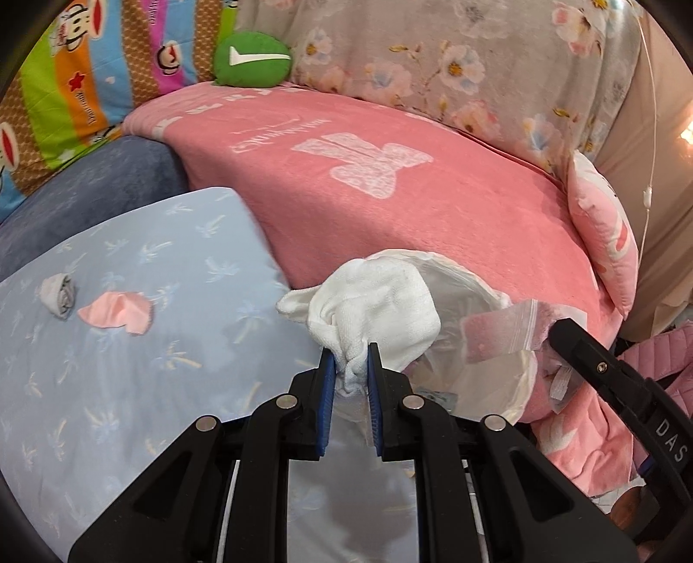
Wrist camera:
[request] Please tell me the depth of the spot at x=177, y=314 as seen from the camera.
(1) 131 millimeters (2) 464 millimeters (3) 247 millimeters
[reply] (3) 247 millimeters
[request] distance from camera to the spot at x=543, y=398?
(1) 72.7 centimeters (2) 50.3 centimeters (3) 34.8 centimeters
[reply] (3) 34.8 centimeters
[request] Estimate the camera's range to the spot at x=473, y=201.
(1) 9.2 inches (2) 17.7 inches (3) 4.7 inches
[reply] (2) 17.7 inches
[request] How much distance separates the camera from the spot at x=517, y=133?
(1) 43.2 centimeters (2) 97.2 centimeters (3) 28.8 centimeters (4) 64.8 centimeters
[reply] (4) 64.8 centimeters
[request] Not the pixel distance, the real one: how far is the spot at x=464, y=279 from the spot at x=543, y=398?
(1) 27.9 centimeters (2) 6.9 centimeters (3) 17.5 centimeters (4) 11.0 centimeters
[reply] (1) 27.9 centimeters
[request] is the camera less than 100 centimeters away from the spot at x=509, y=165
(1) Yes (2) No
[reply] (1) Yes
